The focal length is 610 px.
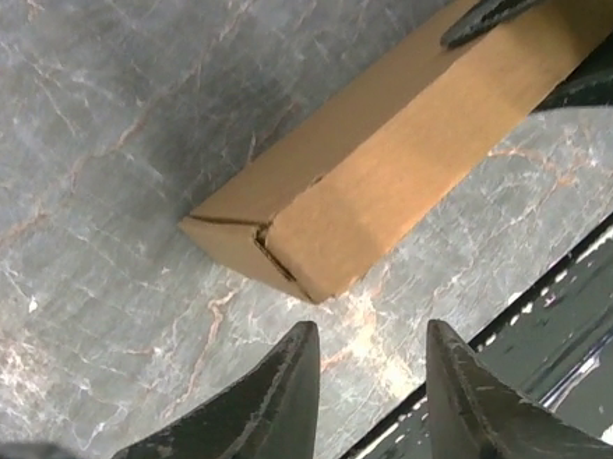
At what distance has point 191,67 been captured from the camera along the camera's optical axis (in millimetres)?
307

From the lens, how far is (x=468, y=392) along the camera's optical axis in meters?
0.092

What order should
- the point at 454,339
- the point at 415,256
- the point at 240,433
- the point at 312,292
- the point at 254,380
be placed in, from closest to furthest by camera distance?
1. the point at 240,433
2. the point at 254,380
3. the point at 454,339
4. the point at 312,292
5. the point at 415,256

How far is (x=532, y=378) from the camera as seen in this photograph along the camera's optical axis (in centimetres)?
37.1

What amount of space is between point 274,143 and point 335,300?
90 millimetres

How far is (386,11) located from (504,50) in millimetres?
151

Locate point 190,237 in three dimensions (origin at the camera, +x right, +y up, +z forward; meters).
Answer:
(-0.054, -0.004, 0.298)

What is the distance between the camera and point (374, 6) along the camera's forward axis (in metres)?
0.338

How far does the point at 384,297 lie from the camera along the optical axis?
33.9cm

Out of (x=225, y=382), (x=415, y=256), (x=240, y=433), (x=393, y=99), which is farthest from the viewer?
(x=415, y=256)

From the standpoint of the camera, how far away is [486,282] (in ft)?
1.182

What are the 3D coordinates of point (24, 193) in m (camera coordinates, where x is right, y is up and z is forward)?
(-0.124, 0.016, 0.284)

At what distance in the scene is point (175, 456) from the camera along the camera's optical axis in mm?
71

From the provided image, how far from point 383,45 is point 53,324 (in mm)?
221

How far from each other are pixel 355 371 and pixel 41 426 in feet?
0.510

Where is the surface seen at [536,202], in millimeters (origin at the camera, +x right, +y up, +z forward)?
(147, 17, 372)

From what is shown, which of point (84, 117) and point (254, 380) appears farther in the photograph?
point (84, 117)

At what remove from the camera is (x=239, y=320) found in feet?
1.029

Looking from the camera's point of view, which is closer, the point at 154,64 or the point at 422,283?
the point at 154,64

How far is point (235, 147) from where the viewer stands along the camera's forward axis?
31.4 cm

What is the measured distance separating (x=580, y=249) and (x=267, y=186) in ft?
0.826

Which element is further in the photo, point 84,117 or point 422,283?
point 422,283

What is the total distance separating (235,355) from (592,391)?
243 millimetres
